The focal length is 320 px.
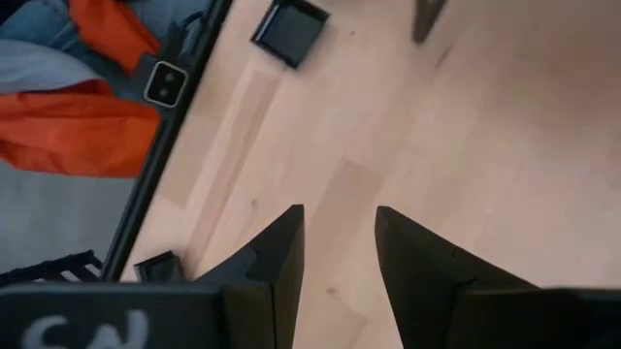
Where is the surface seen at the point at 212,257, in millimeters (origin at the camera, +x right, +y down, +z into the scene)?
(-103, 91, 340)

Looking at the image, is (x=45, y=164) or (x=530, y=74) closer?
(x=530, y=74)

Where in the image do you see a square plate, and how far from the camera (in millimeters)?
[289, 30], 318 millimeters

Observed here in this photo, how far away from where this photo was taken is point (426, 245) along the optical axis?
7.7 centimetres

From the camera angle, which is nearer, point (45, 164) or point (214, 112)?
point (214, 112)

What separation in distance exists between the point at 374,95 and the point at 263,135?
11.8 centimetres

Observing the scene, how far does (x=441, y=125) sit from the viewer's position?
28.2 centimetres

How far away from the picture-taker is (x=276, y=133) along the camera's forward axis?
1.073 feet

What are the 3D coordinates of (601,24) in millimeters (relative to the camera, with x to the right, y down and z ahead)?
(232, -118, 250)

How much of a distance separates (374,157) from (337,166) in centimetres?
3.6

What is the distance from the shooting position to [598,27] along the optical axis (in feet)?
0.823

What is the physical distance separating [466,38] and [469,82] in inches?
1.57

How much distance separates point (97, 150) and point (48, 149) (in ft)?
0.263

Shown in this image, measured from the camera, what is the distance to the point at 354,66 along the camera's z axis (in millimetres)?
306

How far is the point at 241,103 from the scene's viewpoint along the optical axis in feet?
1.115

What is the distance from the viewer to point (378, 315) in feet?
0.948

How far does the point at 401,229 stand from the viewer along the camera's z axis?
8.7 cm

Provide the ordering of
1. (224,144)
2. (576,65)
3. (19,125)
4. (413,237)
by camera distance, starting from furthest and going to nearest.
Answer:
(19,125)
(224,144)
(576,65)
(413,237)
